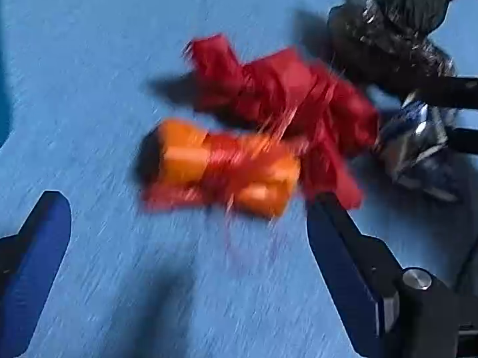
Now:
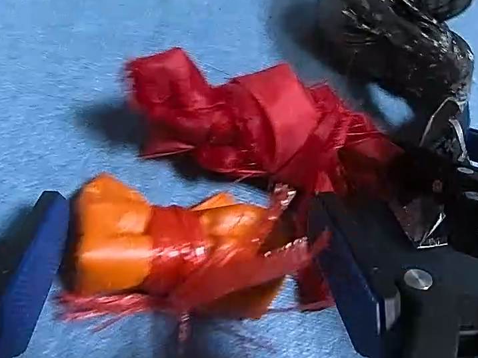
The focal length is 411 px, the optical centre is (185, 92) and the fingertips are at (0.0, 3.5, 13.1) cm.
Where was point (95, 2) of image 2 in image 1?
[153, 12]
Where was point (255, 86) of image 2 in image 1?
[271, 61]
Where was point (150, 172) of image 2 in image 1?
[202, 120]
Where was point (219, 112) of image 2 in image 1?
[247, 76]
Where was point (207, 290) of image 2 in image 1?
[244, 186]
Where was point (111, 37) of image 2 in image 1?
[167, 34]
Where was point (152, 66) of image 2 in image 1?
[202, 45]
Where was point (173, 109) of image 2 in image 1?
[217, 72]
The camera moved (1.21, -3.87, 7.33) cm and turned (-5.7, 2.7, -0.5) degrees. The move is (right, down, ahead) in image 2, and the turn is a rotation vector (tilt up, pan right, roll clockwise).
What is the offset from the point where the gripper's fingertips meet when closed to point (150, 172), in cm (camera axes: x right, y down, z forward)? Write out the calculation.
Match in image 1: (202, 120)
Lens distortion: small
Without the rotation = (202, 120) rotated by (5.7, -2.7, 0.5) degrees = (183, 79)
Parallax in y = 79 - 172 = -93 px
Pixels from centre = 79 - 92 = -13 px
Depth = (focal length · move down - pixels from centre · move ahead) / parallax = (411 · (-3.87) - (-13) · 7.33) / (-93) = (-1590.57 - (-95.29)) / (-93) = -1495.28 / (-93) = 16.1 cm
Right of the camera = (x - centre x) · depth / focal length = (150 - 185) · 16.1 / 411 = -1.4 cm
Down from the camera = (y - centre y) · depth / focal length = (172 - 92) · 16.1 / 411 = 3.1 cm
From the fingertips = (right, down, depth) - fingertips = (-1.4, 3.1, 16.1) - (0.0, 3.5, 13.1) = (-1.4, -0.4, 3.0) cm
If I closed now, would that point be between the fingertips? no
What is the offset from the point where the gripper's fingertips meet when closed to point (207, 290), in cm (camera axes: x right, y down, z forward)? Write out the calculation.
Match in image 1: (244, 186)
Lens distortion: too large to triangulate
Depth ≈ 11.1 cm
Right of the camera ≈ 0.7 cm
Down from the camera ≈ 5.8 cm
From the fingertips = (right, down, depth) - fingertips = (0.7, 5.8, 11.1) - (0.0, 3.5, 13.1) = (0.7, 2.3, -2.0) cm
If I closed now, would that point be between the fingertips? maybe
